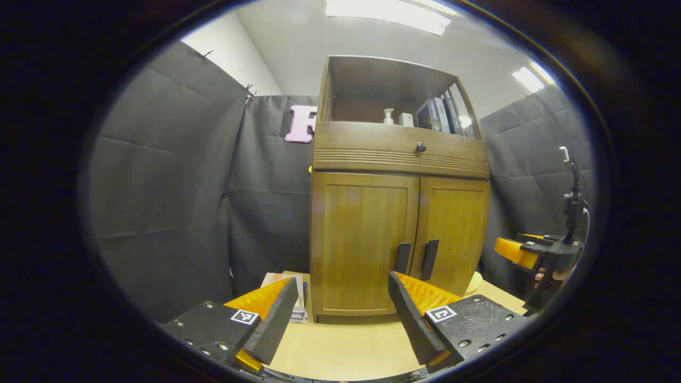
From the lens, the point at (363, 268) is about 0.37 m away.
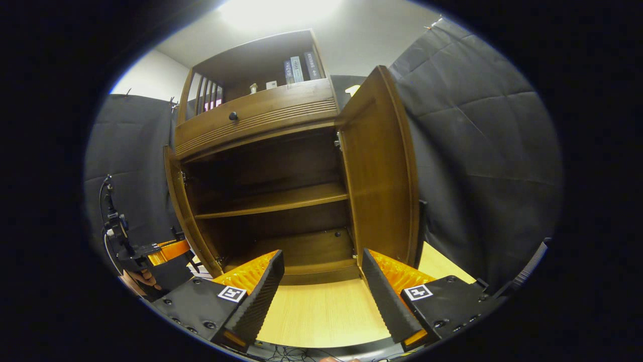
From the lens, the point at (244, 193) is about 0.77 m away.
